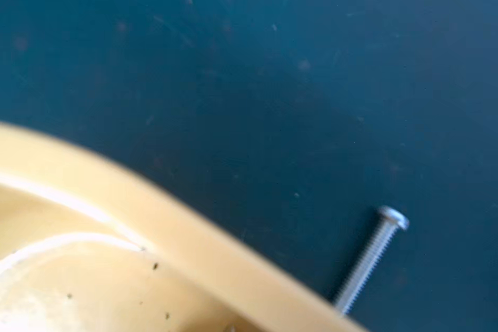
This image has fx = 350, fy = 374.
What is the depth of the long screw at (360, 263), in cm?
10.6
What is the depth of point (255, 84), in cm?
11.1
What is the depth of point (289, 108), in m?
0.112
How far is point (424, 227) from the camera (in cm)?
11.6
